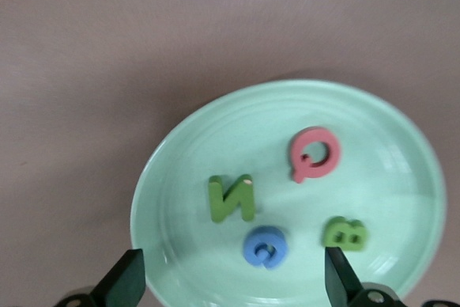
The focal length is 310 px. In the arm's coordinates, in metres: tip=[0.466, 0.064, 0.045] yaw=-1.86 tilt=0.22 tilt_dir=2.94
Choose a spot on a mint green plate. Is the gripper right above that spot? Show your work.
Mint green plate: at (385, 183)
Going straight down, the gripper lands at: (236, 210)
Error right in the image ~ 0.101 m
Error up in the image ~ 0.013 m
Image right, in the arm's axes = (cos(yaw), sin(yaw)) = (cos(-1.86), sin(-1.86)) = (-0.285, -0.958)
Image up, in the arm's axes = (-sin(yaw), cos(yaw)) = (0.958, -0.285)
Move = error right * image right + error up * image up = 0.101 * (-0.285, -0.958) + 0.013 * (0.958, -0.285) = (-0.016, -0.100) m
New position = tip + move = (0.466, 0.064) + (-0.016, -0.100) = (0.450, -0.036) m
Length of the move = sqrt((-0.016)**2 + (-0.100)**2) = 0.101 m
Lined up (within 0.02 m)? 0.101 >= 0.02, so no
